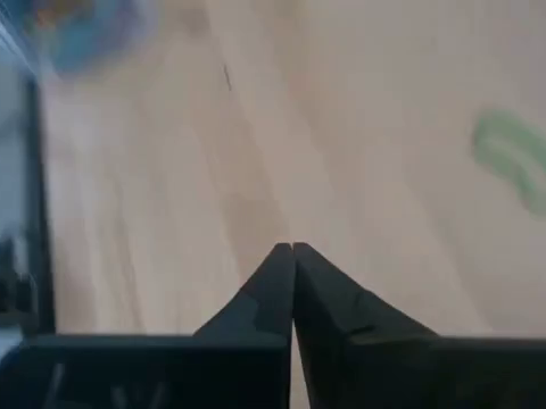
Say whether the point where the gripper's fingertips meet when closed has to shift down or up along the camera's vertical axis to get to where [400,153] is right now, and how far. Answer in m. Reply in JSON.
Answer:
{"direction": "up", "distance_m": 0.056}

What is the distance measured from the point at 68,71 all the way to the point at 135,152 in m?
0.162

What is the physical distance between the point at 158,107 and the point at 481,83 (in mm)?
286

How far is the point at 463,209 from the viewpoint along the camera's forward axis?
254 mm

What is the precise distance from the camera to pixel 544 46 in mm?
271

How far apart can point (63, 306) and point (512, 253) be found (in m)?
0.364

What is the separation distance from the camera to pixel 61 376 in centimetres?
3.3

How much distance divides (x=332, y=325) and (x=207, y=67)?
34.9 cm

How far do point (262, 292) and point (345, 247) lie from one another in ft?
0.669

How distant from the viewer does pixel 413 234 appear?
0.258 m

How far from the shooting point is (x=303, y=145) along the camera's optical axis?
1.005 ft

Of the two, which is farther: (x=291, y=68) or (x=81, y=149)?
(x=81, y=149)

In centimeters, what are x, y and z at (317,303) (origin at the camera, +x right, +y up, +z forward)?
(0.9, -2.0, 7.6)

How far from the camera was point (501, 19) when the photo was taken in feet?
0.941

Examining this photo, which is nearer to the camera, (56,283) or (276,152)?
(276,152)

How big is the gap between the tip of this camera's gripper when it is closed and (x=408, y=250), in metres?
0.171

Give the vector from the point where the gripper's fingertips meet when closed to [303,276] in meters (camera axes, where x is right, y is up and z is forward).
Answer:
(0.002, 0.002, -0.024)

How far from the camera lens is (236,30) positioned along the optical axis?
37.2 cm

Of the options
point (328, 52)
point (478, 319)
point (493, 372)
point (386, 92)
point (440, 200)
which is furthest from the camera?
point (328, 52)

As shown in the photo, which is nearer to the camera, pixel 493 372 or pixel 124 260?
pixel 493 372

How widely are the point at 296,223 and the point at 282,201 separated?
22 millimetres

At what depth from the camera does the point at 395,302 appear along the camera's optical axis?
0.248 m

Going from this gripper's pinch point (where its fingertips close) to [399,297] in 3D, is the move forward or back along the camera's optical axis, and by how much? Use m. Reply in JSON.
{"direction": "forward", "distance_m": 0.139}

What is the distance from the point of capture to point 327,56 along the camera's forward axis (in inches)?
12.86

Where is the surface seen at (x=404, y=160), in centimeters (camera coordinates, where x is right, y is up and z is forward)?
(9.6, 3.2, 27.6)

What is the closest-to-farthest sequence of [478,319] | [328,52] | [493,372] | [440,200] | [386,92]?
[493,372], [478,319], [440,200], [386,92], [328,52]

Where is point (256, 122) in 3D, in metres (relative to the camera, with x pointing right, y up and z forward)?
(-0.015, 0.073, 0.329)
